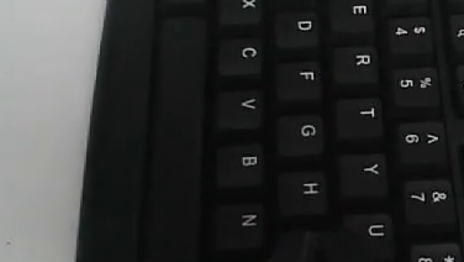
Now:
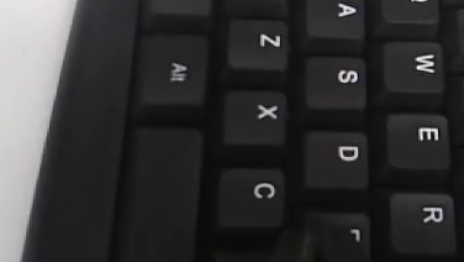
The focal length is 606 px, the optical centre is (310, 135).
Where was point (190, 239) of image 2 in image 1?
[201, 82]
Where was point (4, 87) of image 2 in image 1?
[71, 8]
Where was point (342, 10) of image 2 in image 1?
out of view
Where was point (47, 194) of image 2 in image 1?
[106, 65]
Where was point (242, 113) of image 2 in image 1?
[232, 3]
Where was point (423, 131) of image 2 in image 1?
[356, 7]
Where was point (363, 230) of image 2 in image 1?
[316, 70]
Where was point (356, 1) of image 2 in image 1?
out of view
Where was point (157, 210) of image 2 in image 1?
[179, 67]
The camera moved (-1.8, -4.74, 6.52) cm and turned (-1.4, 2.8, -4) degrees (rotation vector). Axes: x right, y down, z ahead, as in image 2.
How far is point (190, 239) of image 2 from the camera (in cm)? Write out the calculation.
Match in image 1: (201, 82)
Lens distortion: small
Without the rotation = (201, 82) rotated by (1.4, -2.8, 4) degrees = (174, 58)
Disparity in y = 58 − 239 = -181 px
Pixels from centre = 58 − 135 = -77 px
Depth = (focal length × move down − pixels from centre × move ahead) ÷ disparity = (606 × (-4.74) − (-77) × 6.52) ÷ (-181) = (-2872.44 − (-502.04)) ÷ (-181) = -2370.4 ÷ (-181) = 13.1 cm
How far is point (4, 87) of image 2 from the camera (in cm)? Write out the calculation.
Match in image 1: (71, 8)
Lens distortion: small
Without the rotation = (71, 8) rotated by (1.4, -2.8, 4) degrees = (45, -28)
Disparity in y = -28 − 87 = -115 px
Pixels from centre = -28 − 135 = -163 px
Depth = (focal length × move down − pixels from centre × move ahead) ÷ disparity = (606 × (-4.74) − (-163) × 6.52) ÷ (-115) = (-2872.44 − (-1062.76)) ÷ (-115) = -1809.68 ÷ (-115) = 15.7 cm
